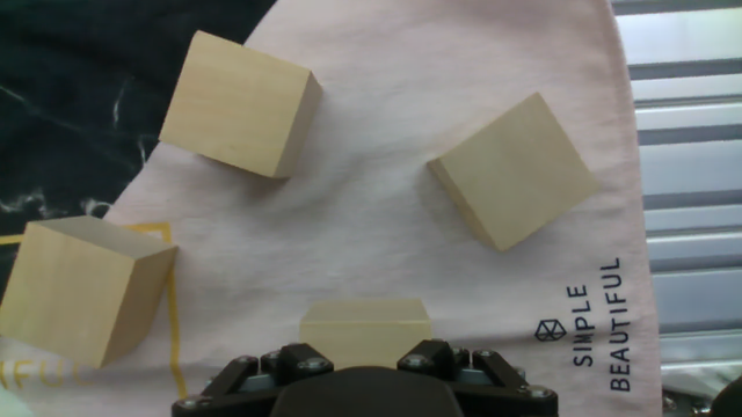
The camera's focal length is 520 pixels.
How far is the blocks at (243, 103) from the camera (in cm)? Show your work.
Real span ≈ 5.8 cm
Endpoints: (224, 163), (261, 53)
Apparent span = √((261 - 224)² + (163 - 53)²) = 116 px
Depth = focal length · real span / apparent span = 520 · 5.8 / 116 = 26.0 cm
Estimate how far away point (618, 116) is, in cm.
31.0
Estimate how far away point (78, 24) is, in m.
0.317
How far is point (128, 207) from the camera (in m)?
0.322
